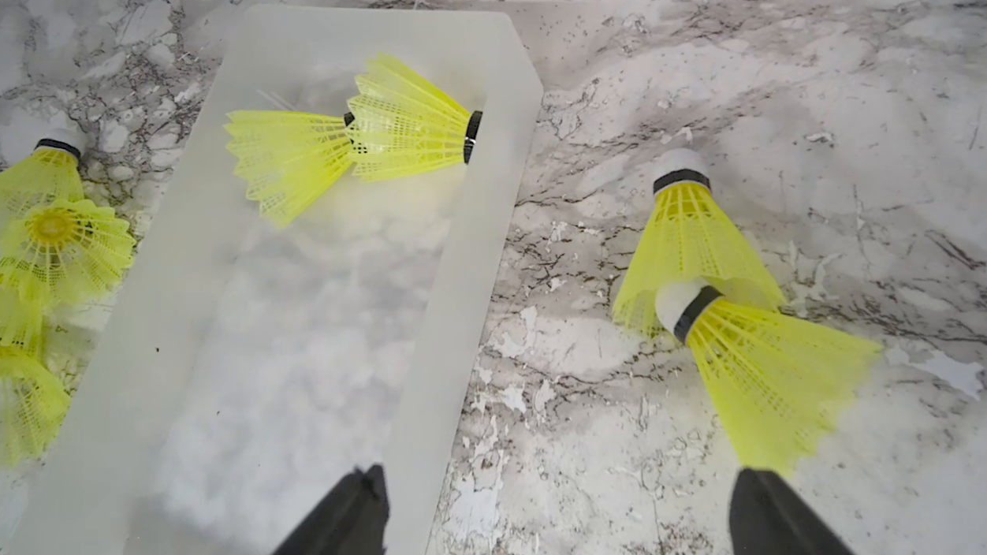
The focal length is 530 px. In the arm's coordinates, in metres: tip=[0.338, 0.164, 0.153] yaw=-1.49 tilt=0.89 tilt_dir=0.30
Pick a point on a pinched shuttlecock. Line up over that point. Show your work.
Pinched shuttlecock: pixel (694, 243)
Going straight down, the gripper lands at: (634, 471)
Error right in the image ~ 0.033 m
Error up in the image ~ 0.076 m
Image right, in the arm's axes = (cos(yaw), sin(yaw)) = (cos(-1.49), sin(-1.49)) = (0.081, -0.997)
Image up, in the arm's axes = (-sin(yaw), cos(yaw)) = (0.997, 0.081)
Move = error right * image right + error up * image up = 0.033 * (0.081, -0.997) + 0.076 * (0.997, 0.081) = (0.078, -0.027) m
Goal = tip + move = (0.338, 0.164) + (0.078, -0.027) = (0.416, 0.137) m
Length of the move = sqrt(0.078**2 + (-0.027)**2) = 0.083 m
Lined up to begin with (within 0.02 m)? 0.083 >= 0.02, so no
